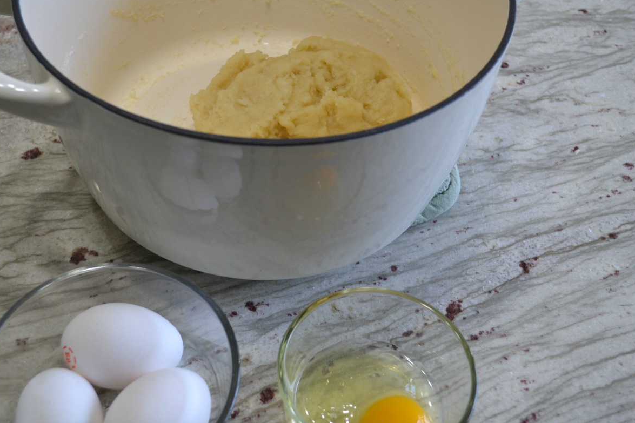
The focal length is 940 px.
- How far away does the white egg located at x=120, y=343 sit from the point where this was shot? Round it.
- 44 centimetres
- How far away does the point at x=539, y=145 sit from the point where this was shot? Round it.
- 59 centimetres
- How far away does the point at x=618, y=117 sit from the point where this was shot? Round it.
- 61 centimetres
- How far away does the point at x=606, y=213 sit from the point where this was shot? Round it.
- 55 centimetres
